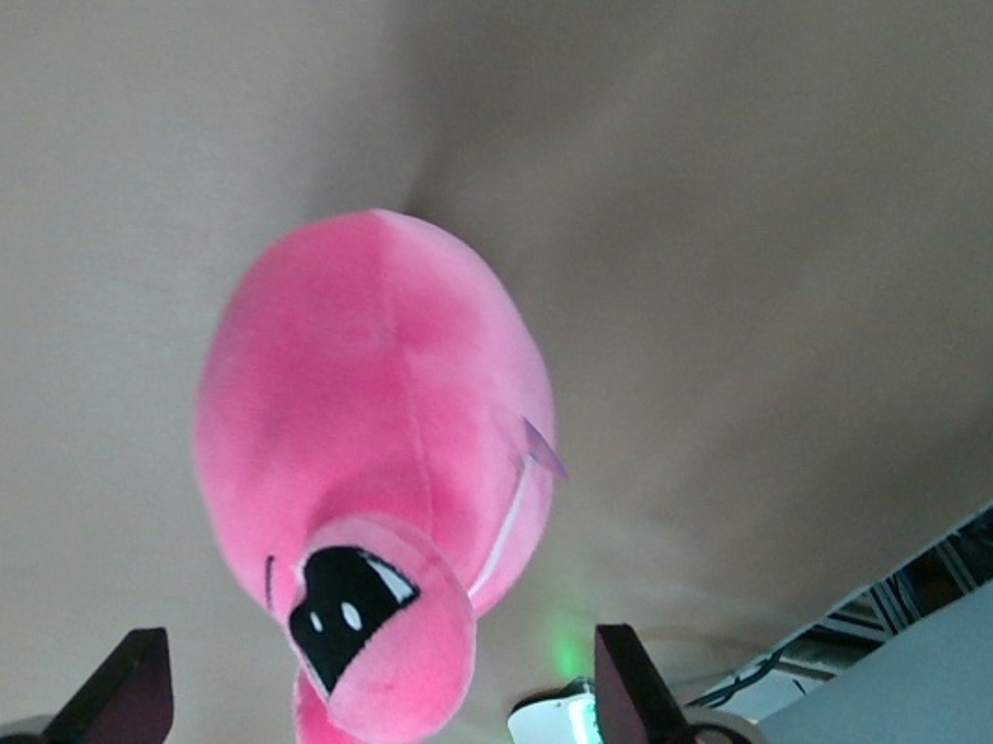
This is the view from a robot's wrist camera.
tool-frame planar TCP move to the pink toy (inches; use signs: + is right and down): (-0.2, -1.6)
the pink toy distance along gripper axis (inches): 2.8
